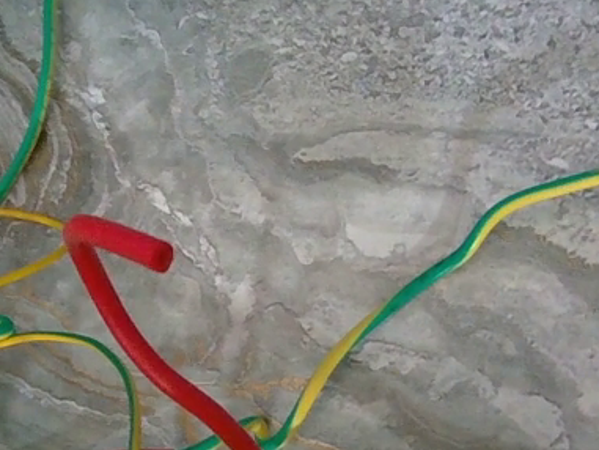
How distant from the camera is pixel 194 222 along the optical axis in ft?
0.450

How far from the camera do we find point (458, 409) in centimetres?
11.4

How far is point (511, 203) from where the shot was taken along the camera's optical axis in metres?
0.108

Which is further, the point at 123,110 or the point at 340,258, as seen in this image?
the point at 123,110

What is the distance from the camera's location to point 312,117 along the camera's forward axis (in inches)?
5.30

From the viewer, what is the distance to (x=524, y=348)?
11.3 cm

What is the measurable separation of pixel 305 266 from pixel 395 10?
5.8cm

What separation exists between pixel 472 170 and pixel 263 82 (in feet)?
0.164

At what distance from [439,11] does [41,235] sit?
10.5cm

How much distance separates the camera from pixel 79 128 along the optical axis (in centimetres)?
15.2

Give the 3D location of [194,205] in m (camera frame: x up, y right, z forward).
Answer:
(0.004, -0.024, 0.138)

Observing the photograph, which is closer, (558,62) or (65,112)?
(558,62)

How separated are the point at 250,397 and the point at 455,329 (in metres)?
0.043

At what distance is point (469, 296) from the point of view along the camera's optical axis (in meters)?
0.117

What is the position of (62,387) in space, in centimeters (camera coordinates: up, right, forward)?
(-3.8, -5.5, 13.8)

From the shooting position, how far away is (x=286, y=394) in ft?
0.404
